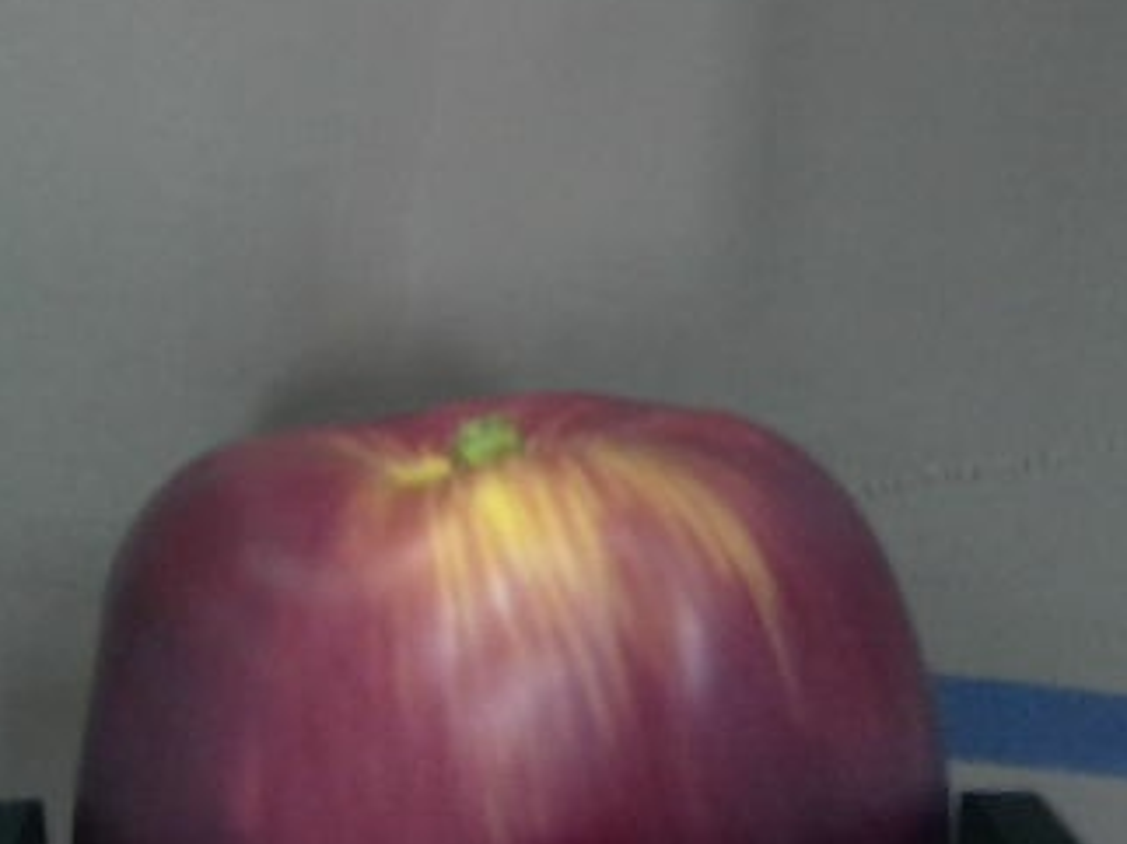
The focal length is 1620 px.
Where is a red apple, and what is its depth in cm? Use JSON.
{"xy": [516, 772], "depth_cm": 12.3}
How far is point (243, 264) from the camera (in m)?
0.18
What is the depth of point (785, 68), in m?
0.18
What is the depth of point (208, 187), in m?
0.17
